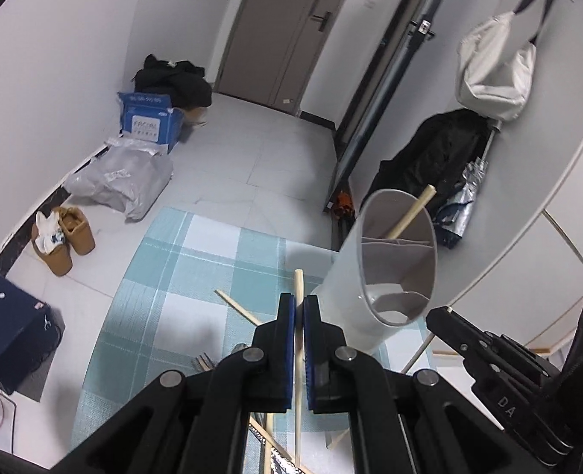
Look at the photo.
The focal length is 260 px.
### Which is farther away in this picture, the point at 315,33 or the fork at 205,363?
the point at 315,33

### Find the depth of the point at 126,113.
about 0.99 m

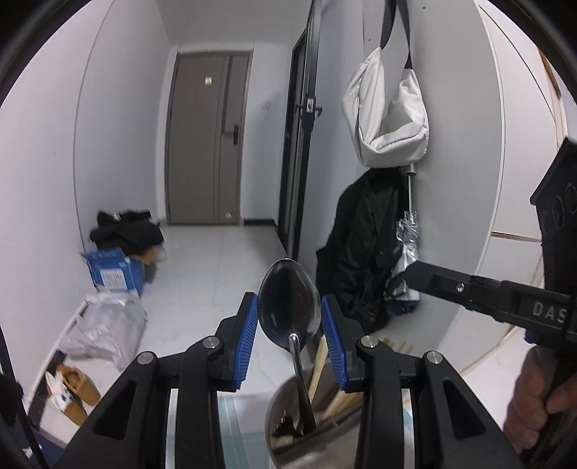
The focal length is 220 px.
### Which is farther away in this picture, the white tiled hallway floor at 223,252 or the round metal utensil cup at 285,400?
the white tiled hallway floor

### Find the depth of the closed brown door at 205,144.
about 2.04 m

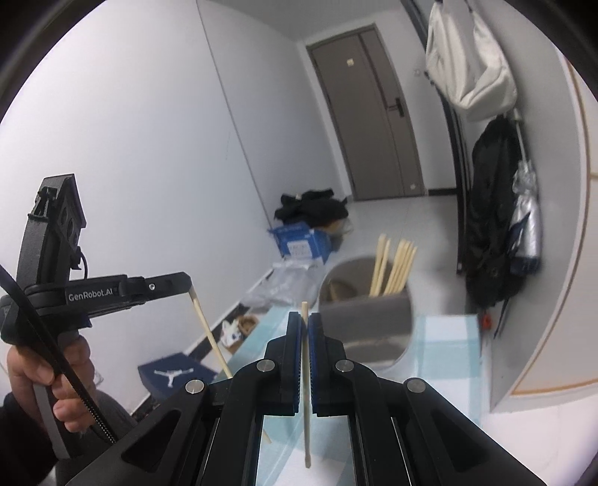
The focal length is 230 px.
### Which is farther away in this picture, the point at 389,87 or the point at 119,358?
the point at 389,87

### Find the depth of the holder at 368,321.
about 0.27 m

